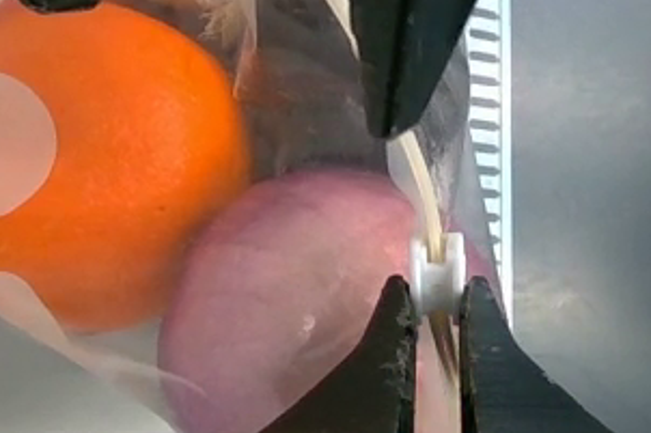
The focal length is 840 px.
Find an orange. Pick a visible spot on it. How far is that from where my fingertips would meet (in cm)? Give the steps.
Where the fingertips would meet: at (440, 296), depth ≈ 14.9 cm
Orange: at (72, 145), depth ≈ 16.7 cm
Ahead = object depth - fingertip depth = 16.7 - 14.9 = 1.8 cm
Right of the fingertips ≈ -7.4 cm
Down from the fingertips ≈ -2.8 cm
Distance = √(ahead² + right² + down²) = √(1.8² + (-7.4)² + (-2.8)²) = 8.1 cm
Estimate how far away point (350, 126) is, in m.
0.184
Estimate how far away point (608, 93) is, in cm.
46.2
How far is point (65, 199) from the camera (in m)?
0.167
